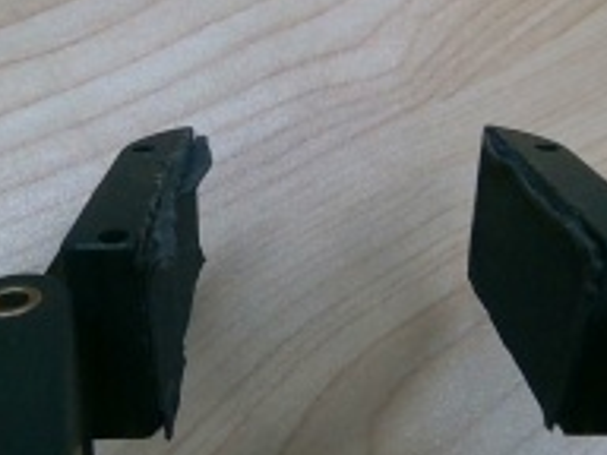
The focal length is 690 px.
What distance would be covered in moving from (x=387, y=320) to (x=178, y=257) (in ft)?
0.13

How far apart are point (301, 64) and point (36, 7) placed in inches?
2.06

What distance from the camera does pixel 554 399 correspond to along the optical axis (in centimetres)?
8.2

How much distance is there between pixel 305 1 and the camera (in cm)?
13.8

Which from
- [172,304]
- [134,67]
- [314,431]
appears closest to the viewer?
[172,304]

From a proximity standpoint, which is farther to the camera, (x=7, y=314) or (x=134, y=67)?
(x=134, y=67)

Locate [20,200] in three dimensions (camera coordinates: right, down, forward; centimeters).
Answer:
(-4.8, -0.5, 11.4)

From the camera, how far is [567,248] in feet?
0.25

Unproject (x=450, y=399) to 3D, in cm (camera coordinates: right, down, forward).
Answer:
(2.3, 2.7, 11.1)

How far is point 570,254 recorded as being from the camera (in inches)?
3.03

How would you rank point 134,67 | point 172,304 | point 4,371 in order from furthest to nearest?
1. point 134,67
2. point 172,304
3. point 4,371

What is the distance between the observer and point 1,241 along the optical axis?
111 mm

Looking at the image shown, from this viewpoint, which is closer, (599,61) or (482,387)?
(482,387)

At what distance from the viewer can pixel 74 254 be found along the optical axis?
2.85 inches

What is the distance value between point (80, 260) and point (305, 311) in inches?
1.90

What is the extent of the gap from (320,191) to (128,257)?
55 mm

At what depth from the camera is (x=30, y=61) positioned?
0.12 metres

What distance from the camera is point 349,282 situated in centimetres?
11.6

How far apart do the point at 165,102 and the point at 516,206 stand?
2.63 inches

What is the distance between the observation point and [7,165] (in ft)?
0.38

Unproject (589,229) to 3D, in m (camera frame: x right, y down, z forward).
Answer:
(0.031, 0.000, 0.076)

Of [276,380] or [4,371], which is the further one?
[276,380]

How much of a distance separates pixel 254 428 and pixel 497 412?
0.04m
